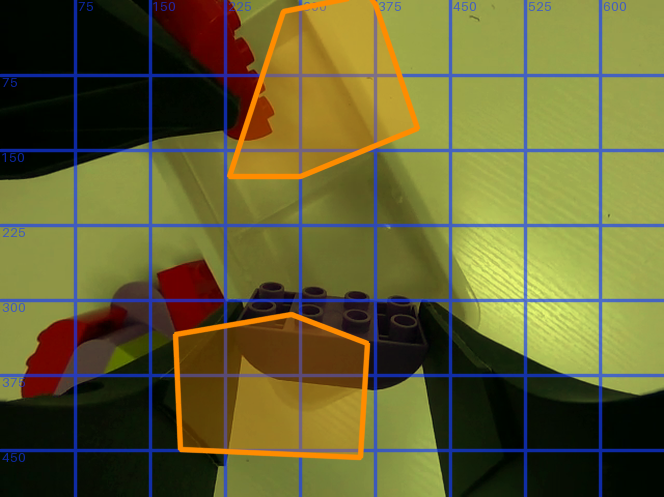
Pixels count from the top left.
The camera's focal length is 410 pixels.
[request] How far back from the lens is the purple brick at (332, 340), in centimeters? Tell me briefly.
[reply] I'd say 13.1 centimeters.
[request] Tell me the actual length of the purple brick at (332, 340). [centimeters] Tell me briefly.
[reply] Approximately 6.0 centimeters.
